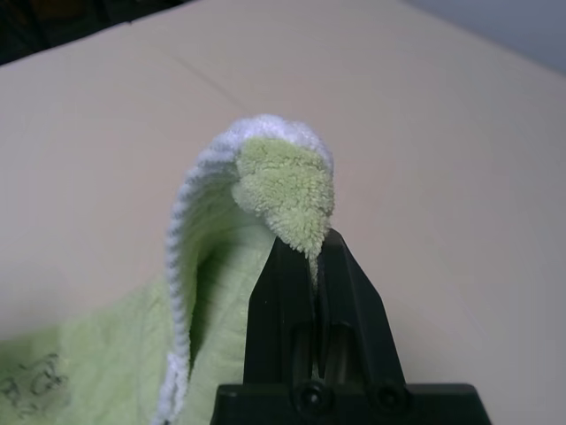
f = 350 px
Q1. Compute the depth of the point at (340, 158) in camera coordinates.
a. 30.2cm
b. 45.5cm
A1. b

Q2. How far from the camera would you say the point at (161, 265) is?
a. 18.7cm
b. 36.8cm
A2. b

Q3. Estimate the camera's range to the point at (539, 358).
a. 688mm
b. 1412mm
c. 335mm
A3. c

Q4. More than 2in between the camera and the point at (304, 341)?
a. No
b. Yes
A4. b

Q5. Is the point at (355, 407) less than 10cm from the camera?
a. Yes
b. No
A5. a

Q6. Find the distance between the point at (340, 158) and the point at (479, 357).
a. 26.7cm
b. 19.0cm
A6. a

